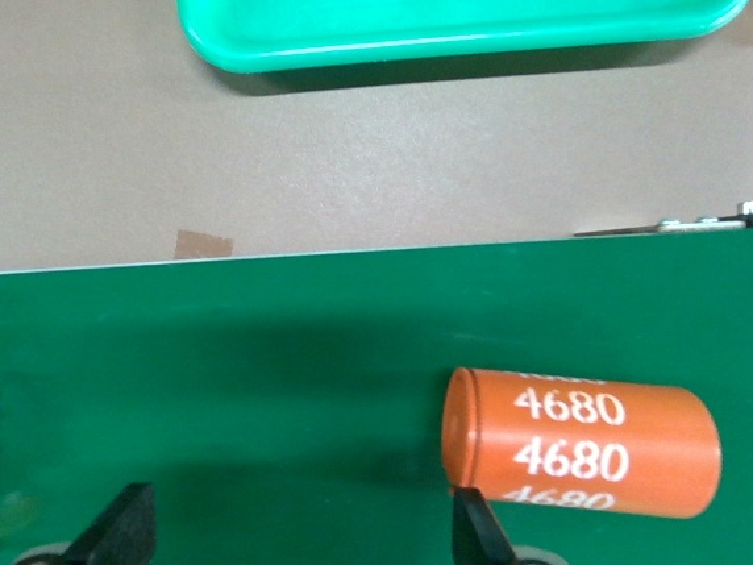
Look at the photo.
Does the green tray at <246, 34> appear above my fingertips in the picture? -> Yes.
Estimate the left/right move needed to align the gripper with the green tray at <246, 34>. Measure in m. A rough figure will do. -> 0.03 m to the left, approximately.
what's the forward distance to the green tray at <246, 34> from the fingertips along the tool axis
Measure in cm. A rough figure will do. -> 10 cm from the fingertips.
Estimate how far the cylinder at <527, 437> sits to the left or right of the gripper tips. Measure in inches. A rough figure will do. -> Around 3 in to the right.
